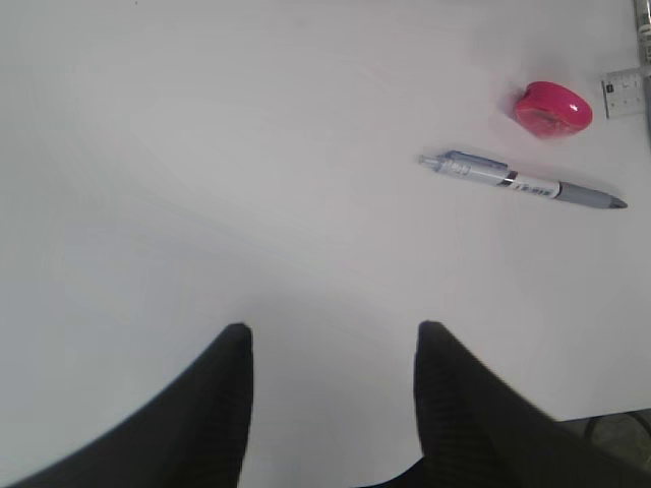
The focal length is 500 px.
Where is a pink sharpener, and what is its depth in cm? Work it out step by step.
Position in the image: (552, 110)
Opposite edges: (533, 134), (567, 88)
Size in pixels = sqrt((567 - 533)^2 + (134 - 88)^2) = 57 px
True size: about 3.6 cm
Distance from the camera = focal length * true size / size in pixels = 500 * 3.6 / 57 = 31.6 cm
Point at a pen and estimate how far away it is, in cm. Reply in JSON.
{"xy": [522, 182], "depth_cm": 31.8}
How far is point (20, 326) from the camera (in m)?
0.273
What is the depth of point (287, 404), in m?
0.306
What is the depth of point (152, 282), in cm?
28.5
